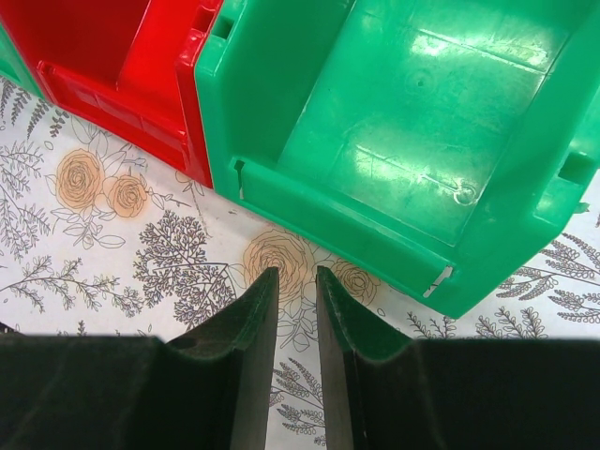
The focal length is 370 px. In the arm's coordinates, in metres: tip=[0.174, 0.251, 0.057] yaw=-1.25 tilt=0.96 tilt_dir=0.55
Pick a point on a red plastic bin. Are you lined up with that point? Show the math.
Red plastic bin: at (113, 61)
Spot straight below the gripper: (323, 270)
Gap right in the picture ~ -0.126 m
Gap up in the picture ~ 0.123 m
Picture right, in the arm's axes = (cos(yaw), sin(yaw)) = (cos(-1.25), sin(-1.25)) = (0.315, -0.949)
Picture up, in the arm's axes = (-sin(yaw), cos(yaw)) = (0.949, 0.315)
Move = gap right * picture right + gap up * picture up = -0.126 * (0.315, -0.949) + 0.123 * (0.949, 0.315) = (0.077, 0.158) m
Goal = tip + move = (0.174, 0.251) + (0.077, 0.158) = (0.251, 0.409) m
Distance to move = sqrt(0.077**2 + 0.158**2) = 0.176 m
Lined up (within 0.02 m)? 0.176 >= 0.02, so no
